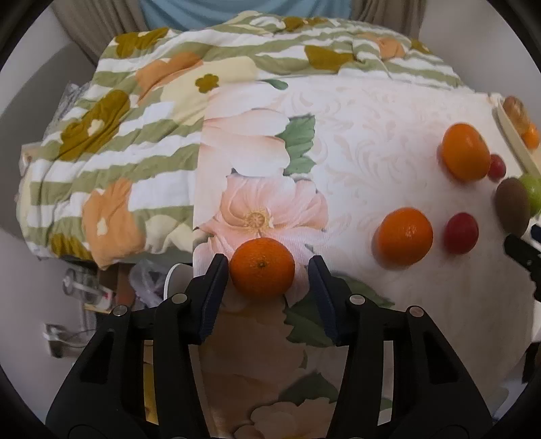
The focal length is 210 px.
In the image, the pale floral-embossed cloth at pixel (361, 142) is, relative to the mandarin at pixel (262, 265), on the right.
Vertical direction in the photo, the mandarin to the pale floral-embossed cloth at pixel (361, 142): up.
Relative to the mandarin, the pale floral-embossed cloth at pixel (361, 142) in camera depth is farther.
